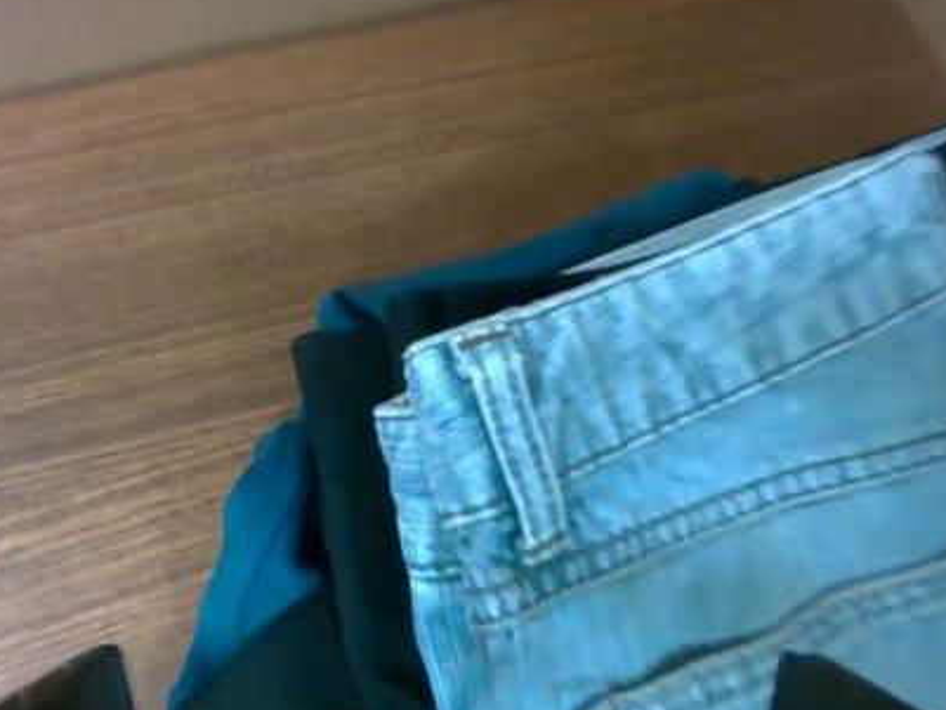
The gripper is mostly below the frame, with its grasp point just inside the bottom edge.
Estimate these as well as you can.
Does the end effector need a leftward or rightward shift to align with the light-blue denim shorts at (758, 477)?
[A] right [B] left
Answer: [A]
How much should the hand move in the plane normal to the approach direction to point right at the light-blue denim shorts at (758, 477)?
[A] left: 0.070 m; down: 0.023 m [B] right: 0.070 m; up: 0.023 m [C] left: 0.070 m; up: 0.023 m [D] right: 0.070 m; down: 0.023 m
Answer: [D]
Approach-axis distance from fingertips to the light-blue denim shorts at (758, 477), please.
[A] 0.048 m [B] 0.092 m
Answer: [B]
